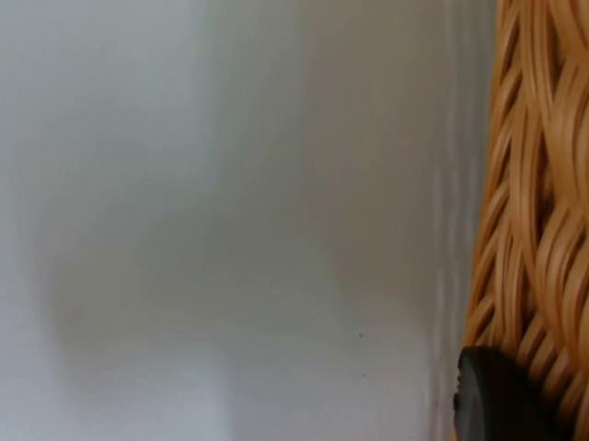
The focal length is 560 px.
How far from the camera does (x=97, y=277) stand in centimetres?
10.8

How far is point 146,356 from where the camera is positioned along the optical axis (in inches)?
4.57

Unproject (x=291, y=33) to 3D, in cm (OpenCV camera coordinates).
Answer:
(-0.1, -3.9, 11.3)

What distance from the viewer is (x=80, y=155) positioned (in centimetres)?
10.3

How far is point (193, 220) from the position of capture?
114 millimetres

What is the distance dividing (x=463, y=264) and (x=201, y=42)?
3.13 inches

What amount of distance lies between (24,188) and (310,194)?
0.182 ft

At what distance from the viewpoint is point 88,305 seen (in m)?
0.109

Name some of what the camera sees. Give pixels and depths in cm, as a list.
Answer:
- basket weave (534, 184): 10.4 cm

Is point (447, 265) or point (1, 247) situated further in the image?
point (447, 265)

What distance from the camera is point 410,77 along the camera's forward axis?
124 millimetres

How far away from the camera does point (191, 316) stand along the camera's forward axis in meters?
0.118

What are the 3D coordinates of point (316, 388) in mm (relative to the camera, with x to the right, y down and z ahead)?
(4, 37, 134)

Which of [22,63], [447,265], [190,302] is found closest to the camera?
[22,63]

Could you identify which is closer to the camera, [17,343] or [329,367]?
[17,343]

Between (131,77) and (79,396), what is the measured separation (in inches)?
2.46

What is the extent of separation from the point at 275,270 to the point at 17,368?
5.3 centimetres

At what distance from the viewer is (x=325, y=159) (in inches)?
4.79
